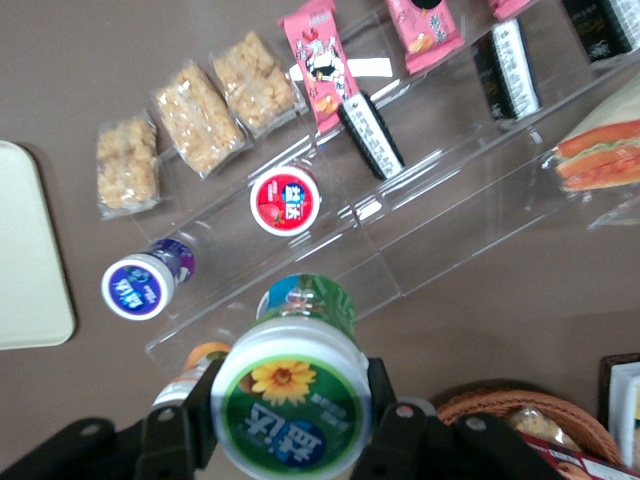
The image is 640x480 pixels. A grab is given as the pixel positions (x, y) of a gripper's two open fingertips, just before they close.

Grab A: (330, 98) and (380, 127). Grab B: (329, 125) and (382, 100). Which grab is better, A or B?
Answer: B

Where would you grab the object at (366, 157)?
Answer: [[343, 154], [394, 124]]

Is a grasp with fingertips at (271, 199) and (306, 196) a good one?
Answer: No

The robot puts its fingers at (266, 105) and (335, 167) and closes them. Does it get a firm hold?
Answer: No

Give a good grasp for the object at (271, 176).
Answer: [[256, 166], [320, 227]]

